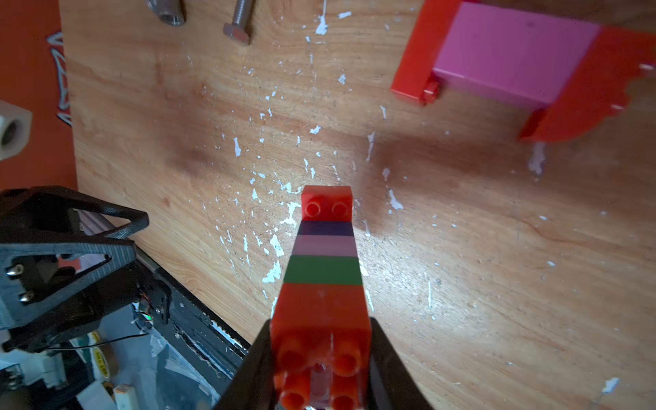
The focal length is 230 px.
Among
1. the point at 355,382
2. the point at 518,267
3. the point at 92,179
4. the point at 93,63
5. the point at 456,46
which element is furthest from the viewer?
the point at 92,179

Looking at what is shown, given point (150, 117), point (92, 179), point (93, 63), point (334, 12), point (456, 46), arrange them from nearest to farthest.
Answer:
point (456, 46) → point (334, 12) → point (150, 117) → point (93, 63) → point (92, 179)

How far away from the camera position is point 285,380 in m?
0.065

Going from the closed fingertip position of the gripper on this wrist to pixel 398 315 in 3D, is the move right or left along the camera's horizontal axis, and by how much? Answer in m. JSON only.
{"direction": "right", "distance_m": 0.066}

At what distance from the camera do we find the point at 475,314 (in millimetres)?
168

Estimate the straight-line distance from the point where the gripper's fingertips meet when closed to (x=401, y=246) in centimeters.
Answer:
11.3

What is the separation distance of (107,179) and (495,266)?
603mm

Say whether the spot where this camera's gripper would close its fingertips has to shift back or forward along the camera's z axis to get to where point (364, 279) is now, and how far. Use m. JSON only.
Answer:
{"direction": "forward", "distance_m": 0.112}

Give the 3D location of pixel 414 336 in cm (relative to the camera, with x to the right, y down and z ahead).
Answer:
(7.9, 10.6, 19.2)

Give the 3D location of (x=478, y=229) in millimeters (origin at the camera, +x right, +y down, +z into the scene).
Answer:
(109, 19, 158)

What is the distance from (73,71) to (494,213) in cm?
69.7

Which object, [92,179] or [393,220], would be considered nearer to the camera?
[393,220]

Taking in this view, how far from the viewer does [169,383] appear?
1.451 feet

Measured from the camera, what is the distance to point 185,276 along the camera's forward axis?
35.6 centimetres

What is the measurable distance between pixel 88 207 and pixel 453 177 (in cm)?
31.7

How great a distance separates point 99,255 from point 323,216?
0.208 meters

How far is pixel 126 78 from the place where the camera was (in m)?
0.349

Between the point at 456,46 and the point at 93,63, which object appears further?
the point at 93,63

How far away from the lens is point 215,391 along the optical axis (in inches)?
14.31

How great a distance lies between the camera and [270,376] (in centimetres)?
6.6

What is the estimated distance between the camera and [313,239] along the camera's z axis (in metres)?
0.108

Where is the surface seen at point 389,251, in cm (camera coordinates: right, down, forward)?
(5.7, 4.0, 19.2)

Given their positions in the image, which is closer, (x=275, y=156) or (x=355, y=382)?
(x=355, y=382)

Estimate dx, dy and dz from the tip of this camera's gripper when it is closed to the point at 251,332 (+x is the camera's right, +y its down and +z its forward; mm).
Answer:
(-90, 108, 202)

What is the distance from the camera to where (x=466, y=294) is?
16.8 cm

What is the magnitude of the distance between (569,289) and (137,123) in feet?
1.677

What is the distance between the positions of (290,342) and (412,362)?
0.184 m
